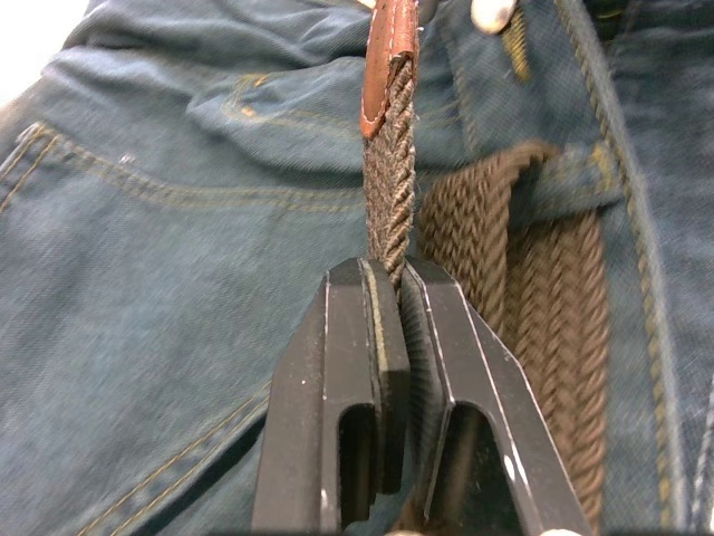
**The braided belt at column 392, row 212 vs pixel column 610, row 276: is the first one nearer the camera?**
yep

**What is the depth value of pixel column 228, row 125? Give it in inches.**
8.1 in

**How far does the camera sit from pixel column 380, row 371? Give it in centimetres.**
6.1 cm

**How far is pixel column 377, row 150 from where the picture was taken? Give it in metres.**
0.095 m

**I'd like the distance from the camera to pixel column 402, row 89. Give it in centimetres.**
8.4 cm

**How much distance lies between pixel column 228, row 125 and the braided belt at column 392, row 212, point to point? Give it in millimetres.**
151 mm

